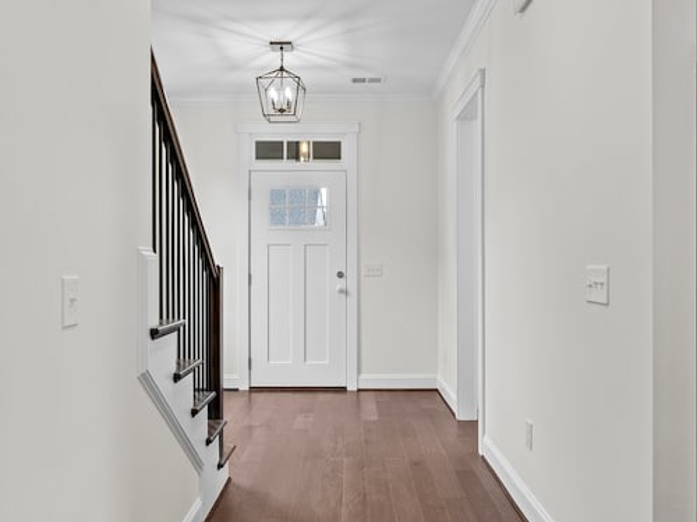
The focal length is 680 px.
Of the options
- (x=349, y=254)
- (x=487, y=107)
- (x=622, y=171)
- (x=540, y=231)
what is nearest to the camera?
(x=622, y=171)

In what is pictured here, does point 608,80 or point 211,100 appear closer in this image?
point 608,80

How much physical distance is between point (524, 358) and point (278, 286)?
131 inches

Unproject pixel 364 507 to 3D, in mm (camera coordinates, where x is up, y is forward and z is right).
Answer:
(-1169, 3226, 76)

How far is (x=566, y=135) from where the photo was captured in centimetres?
255

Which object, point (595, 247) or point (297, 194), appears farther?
point (297, 194)

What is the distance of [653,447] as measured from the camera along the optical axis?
1.84 metres

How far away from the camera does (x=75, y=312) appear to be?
162cm

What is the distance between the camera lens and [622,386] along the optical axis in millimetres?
2044

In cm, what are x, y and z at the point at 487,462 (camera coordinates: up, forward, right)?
(-117, 392, 80)

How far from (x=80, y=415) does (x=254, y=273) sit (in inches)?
177

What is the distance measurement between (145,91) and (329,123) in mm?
3992

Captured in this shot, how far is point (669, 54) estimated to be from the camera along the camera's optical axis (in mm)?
1806

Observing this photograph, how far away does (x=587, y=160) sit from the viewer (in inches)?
91.9

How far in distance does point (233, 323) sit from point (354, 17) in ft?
10.1

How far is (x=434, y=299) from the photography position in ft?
20.2

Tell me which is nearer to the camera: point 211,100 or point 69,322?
point 69,322

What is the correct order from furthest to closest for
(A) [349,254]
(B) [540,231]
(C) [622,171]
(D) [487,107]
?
1. (A) [349,254]
2. (D) [487,107]
3. (B) [540,231]
4. (C) [622,171]

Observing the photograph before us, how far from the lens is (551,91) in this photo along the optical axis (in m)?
2.73

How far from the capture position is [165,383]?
93.4 inches

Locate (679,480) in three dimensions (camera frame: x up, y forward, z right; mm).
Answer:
(-583, 1804, 877)

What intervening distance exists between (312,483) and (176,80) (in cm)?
359

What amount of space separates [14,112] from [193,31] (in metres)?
3.37
